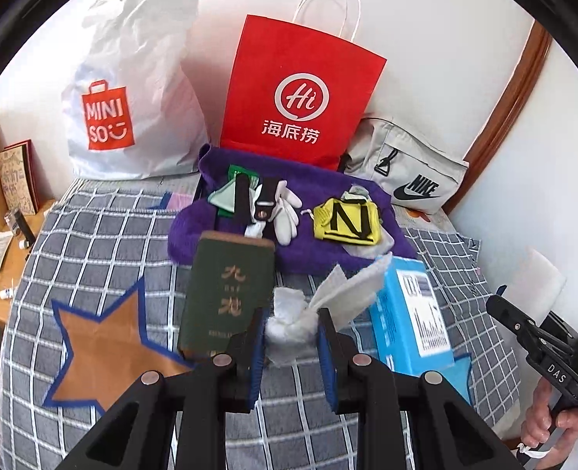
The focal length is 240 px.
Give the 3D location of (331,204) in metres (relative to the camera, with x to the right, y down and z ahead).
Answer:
(0.065, -0.047, 0.359)

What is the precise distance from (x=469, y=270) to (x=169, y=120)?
0.663m

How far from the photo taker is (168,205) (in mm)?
311

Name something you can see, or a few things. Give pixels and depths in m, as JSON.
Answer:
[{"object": "bed", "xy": [100, 248], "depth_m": 0.232}]

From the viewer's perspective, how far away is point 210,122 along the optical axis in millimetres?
403

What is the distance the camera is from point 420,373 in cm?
19.2

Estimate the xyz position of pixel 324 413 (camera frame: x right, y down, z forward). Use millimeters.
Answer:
(36, 179, 192)

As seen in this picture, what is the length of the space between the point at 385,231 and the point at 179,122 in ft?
1.171

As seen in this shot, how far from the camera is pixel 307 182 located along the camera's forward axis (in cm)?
43.1

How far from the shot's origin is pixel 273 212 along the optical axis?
30.5 centimetres

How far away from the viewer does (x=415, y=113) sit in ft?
1.590

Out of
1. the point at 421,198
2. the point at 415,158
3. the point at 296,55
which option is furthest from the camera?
the point at 421,198

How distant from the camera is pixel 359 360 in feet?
0.237

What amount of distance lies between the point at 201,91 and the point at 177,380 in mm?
473

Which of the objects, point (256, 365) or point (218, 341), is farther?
point (218, 341)

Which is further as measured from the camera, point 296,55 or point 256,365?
point 296,55

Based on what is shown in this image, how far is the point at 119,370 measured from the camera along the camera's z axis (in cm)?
15.8

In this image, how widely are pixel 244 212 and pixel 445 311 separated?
1.178 ft
